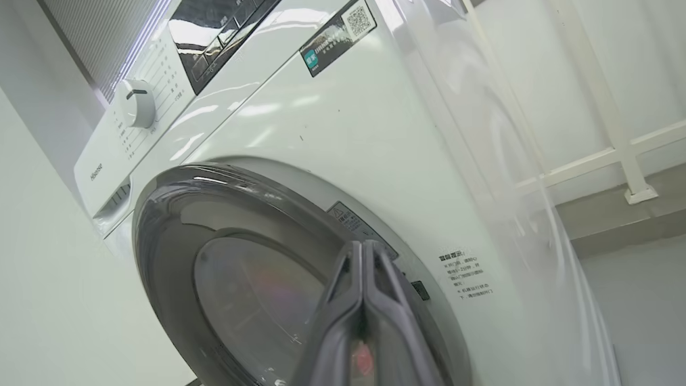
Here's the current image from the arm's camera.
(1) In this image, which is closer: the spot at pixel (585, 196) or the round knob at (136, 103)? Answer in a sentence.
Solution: Between the spot at pixel (585, 196) and the round knob at (136, 103), the one closer to the camera is the round knob at (136, 103).
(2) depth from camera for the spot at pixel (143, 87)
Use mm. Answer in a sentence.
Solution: The z-distance from the camera to the spot at pixel (143, 87) is 311 mm.
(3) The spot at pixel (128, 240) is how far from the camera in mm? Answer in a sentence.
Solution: The depth of the spot at pixel (128, 240) is 433 mm.
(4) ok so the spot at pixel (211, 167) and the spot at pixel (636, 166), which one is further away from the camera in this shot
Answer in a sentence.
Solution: Comparing the spot at pixel (211, 167) with the spot at pixel (636, 166), the object at greater depth is the spot at pixel (636, 166).
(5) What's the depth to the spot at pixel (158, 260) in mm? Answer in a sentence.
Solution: From where the picture was taken, the spot at pixel (158, 260) is about 387 mm away.
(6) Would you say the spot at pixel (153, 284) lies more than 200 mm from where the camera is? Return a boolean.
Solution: true
